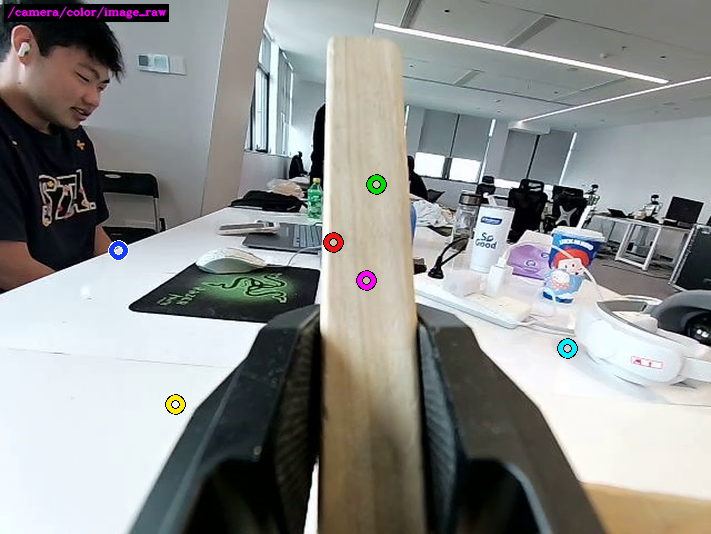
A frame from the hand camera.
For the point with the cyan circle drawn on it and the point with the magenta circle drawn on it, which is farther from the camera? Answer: the point with the cyan circle drawn on it
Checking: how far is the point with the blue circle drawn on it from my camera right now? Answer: 698 millimetres
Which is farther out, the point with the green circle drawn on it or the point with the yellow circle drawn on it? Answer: the point with the yellow circle drawn on it
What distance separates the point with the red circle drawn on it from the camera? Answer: 86 millimetres
